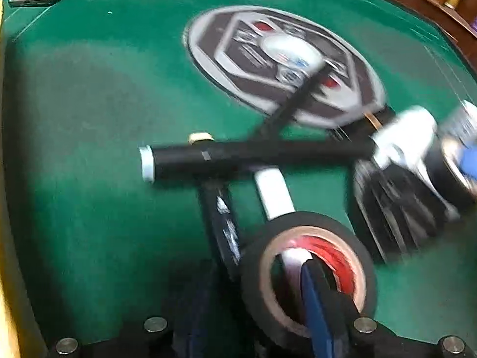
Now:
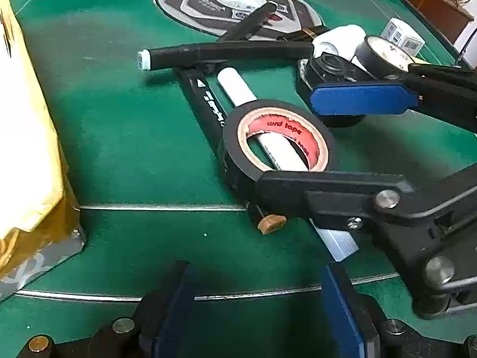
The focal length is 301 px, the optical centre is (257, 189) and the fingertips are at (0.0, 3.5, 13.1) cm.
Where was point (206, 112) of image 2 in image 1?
[224, 250]
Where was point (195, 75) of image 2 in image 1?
[215, 188]
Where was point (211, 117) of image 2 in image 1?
[229, 258]
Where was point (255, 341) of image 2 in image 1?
out of view
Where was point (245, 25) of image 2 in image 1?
[296, 102]
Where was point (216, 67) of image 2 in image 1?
[247, 171]
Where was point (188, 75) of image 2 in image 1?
[207, 186]
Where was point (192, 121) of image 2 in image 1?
[207, 259]
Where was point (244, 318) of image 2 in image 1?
out of view
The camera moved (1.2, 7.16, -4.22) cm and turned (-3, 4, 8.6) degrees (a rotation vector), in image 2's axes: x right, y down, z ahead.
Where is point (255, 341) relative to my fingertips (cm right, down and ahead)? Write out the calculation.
In image 1: out of view, so can't triangulate
Depth ≈ 12.1 cm
Right of the camera ≈ -0.1 cm
Down from the camera ≈ 6.7 cm
From the fingertips = (right, down, depth) − fingertips = (-0.1, 6.7, 12.1) − (0.0, 3.5, 13.1) = (-0.1, 3.2, -1.0) cm
Between the fingers? no
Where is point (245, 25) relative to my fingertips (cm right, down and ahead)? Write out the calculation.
In image 1: (296, 102)
Lens distortion: too large to triangulate
Depth ≈ 23.4 cm
Right of the camera ≈ -1.0 cm
Down from the camera ≈ -14.3 cm
From the fingertips = (right, down, depth) − fingertips = (-1.0, -14.3, 23.4) − (0.0, 3.5, 13.1) = (-1.0, -17.8, 10.3) cm
Between the fingers? no
